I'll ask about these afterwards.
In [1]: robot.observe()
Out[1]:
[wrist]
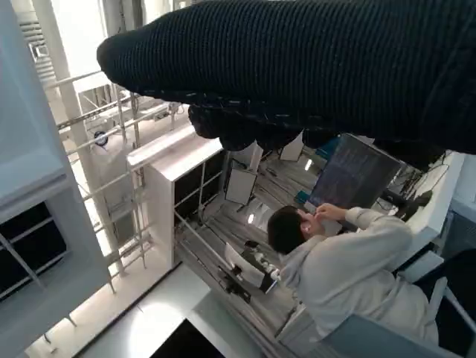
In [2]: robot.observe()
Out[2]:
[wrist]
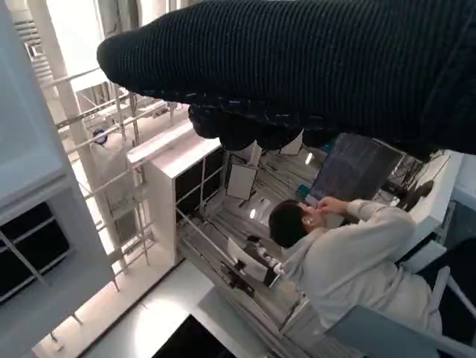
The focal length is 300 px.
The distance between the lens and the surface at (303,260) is 42.7 inches.
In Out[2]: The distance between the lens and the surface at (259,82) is 2.6 inches.
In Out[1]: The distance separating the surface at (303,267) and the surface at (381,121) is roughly 44.0 inches.
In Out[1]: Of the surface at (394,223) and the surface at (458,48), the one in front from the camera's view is the surface at (458,48).
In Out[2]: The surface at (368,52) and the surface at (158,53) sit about 1.9 inches from each other.
